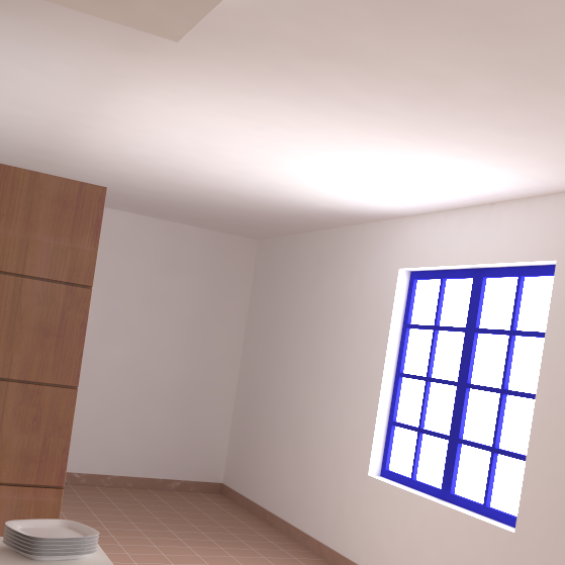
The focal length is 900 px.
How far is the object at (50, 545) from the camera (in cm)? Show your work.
Endpoints: (2, 541), (97, 548)
Real size ≈ 26.9 cm
Size in pixels = √((97 − 2)² + (548 − 541)²) = 95 px
Distance from the camera = focal length × real size / size in pixels = 900 × 26.9 / 95 = 254.8 cm
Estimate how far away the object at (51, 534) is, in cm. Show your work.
Endpoints: (4, 532), (98, 534)
Real size ≈ 26.9 cm
Size in pixels = √((98 − 4)² + (534 − 532)²) = 94 px
Distance from the camera = focal length × real size / size in pixels = 900 × 26.9 / 94 = 257.6 cm
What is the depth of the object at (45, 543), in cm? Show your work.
Endpoints: (3, 540), (97, 546)
Real size ≈ 26.7 cm
Size in pixels = √((97 − 3)² + (546 − 540)²) = 94 px
Distance from the camera = focal length × real size / size in pixels = 900 × 26.7 / 94 = 255.6 cm
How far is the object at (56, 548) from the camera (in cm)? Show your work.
Endpoints: (3, 543), (97, 547)
Real size ≈ 26.7 cm
Size in pixels = √((97 − 3)² + (547 − 543)²) = 94 px
Distance from the camera = focal length × real size / size in pixels = 900 × 26.7 / 94 = 255.6 cm
